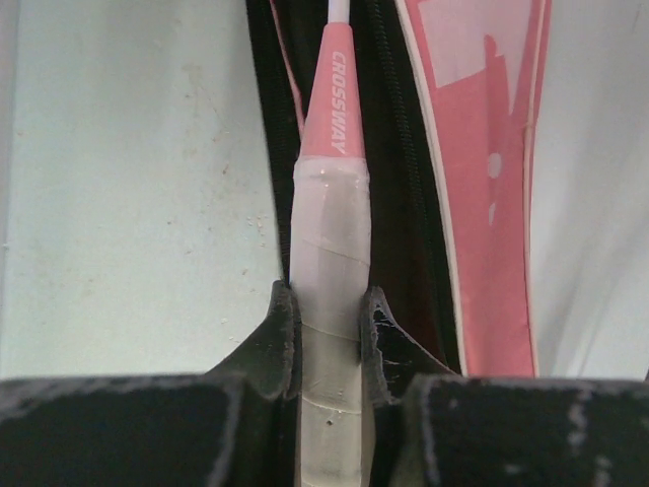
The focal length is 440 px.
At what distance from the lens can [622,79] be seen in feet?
1.23

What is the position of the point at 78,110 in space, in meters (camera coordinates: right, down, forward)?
(-0.115, -0.063, 0.209)

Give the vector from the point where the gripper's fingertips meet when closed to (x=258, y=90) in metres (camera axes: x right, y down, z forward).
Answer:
(-0.041, -0.102, 0.093)

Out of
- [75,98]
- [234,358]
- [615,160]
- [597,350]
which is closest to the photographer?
[234,358]

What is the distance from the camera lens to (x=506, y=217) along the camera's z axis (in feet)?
1.15

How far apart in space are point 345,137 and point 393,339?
57 mm

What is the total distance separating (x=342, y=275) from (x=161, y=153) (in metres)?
0.15

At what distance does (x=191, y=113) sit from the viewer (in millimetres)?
231

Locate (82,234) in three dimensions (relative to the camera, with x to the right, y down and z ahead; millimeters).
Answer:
(-122, -4, 225)

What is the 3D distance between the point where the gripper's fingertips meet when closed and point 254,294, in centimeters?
13.6

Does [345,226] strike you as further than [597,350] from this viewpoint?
No

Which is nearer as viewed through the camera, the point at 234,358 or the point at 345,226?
the point at 234,358

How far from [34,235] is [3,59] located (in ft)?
0.26

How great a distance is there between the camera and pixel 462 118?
0.970ft

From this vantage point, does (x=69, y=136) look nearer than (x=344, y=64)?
No

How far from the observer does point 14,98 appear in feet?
0.65

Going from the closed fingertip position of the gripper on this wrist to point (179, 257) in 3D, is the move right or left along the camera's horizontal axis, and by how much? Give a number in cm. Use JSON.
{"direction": "left", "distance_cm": 8.6}

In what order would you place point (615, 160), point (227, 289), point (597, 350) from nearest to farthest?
1. point (227, 289)
2. point (615, 160)
3. point (597, 350)

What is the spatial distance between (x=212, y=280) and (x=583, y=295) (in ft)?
1.26

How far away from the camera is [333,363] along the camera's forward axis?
125 millimetres

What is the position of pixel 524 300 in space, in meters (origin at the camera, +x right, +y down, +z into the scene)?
(0.185, 0.053, 0.393)

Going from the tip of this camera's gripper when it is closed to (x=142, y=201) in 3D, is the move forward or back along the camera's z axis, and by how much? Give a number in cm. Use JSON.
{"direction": "forward", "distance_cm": 8.3}

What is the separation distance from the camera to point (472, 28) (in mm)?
284

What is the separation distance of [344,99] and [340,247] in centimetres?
4.1

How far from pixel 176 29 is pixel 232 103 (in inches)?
1.70

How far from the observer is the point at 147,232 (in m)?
0.24

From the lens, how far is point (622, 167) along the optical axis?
1.345 feet
